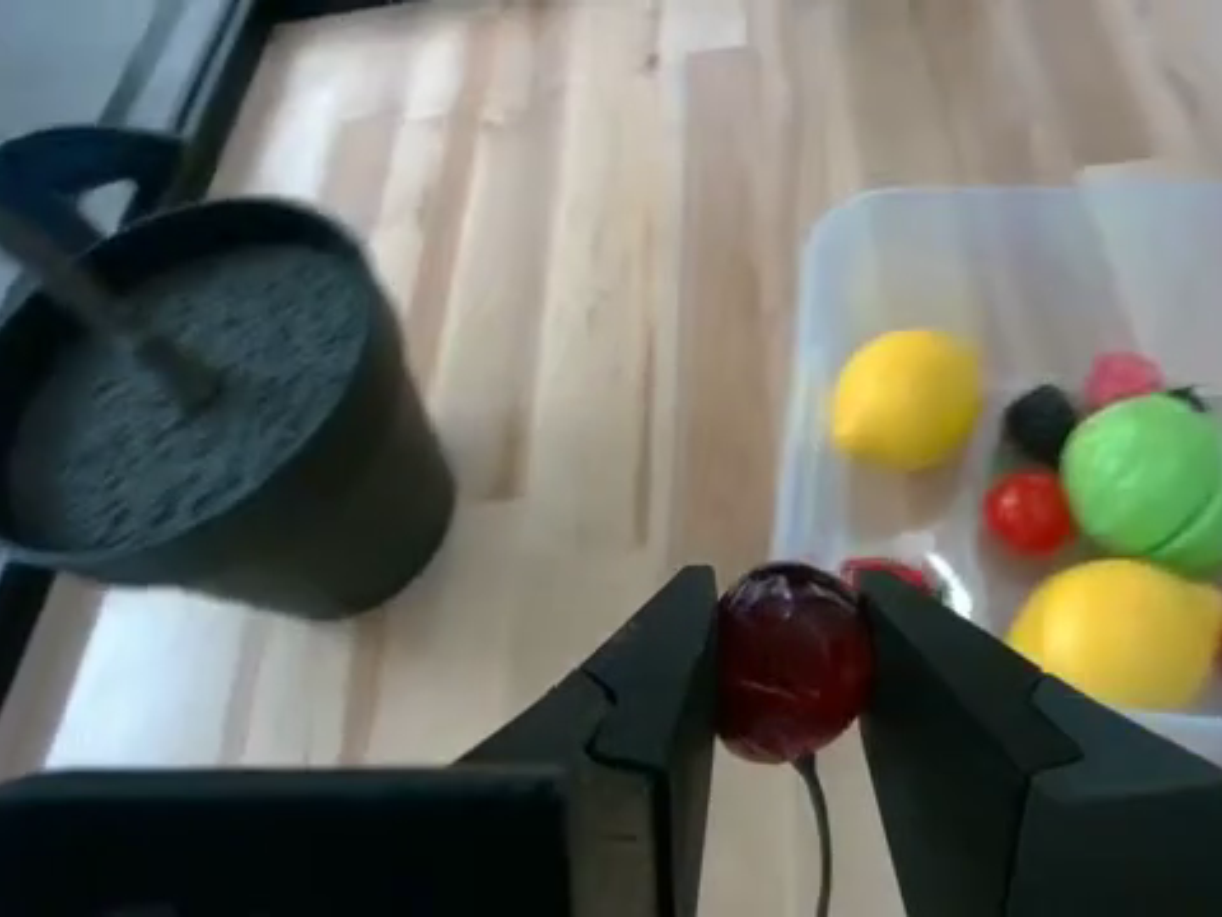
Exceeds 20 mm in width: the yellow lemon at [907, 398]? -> Yes
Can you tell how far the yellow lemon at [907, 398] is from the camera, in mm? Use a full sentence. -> The z-distance from the camera to the yellow lemon at [907, 398] is 245 mm.
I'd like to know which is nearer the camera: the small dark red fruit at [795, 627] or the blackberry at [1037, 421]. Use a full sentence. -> Looking at the small dark red fruit at [795, 627] and the blackberry at [1037, 421], what sits nearer the lens is the small dark red fruit.
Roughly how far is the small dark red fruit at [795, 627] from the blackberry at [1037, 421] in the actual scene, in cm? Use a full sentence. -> The small dark red fruit at [795, 627] and the blackberry at [1037, 421] sit about 18.8 cm from each other.
